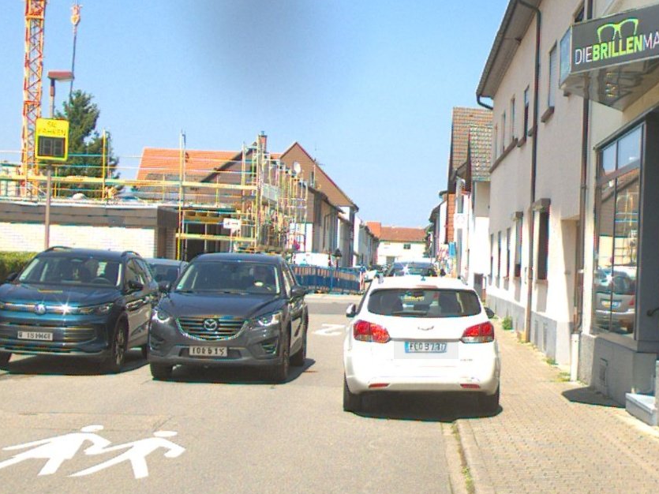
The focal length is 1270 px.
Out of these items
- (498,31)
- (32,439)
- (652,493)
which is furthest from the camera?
(498,31)

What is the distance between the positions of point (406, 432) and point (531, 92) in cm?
1720

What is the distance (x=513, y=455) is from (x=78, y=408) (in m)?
5.26

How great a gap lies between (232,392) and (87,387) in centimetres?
182

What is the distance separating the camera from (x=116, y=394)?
1548 cm

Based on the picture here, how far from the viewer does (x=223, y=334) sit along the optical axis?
1736cm

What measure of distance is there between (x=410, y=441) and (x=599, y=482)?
312 centimetres

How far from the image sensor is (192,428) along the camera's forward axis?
12.4 metres

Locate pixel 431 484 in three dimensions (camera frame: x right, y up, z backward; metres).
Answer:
(0.77, -1.71, -9.62)

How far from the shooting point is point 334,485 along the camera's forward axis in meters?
9.55

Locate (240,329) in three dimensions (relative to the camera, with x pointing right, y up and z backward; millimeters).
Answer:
(-1171, -1051, -17302)

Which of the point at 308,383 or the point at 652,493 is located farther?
the point at 308,383

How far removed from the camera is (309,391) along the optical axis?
1649 cm

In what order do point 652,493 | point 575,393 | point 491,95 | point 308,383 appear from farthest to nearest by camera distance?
point 491,95 → point 308,383 → point 575,393 → point 652,493

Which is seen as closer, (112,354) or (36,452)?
(36,452)

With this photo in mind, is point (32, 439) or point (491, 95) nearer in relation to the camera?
point (32, 439)

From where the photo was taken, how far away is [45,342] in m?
17.9

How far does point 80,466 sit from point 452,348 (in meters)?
5.13

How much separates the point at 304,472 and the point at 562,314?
506 inches

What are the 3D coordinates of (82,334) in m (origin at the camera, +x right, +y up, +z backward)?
(-3.33, -1.13, -17.88)

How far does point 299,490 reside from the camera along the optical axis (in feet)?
30.3

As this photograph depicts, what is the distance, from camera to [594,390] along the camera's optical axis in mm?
16599

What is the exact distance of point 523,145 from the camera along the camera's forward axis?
1199 inches
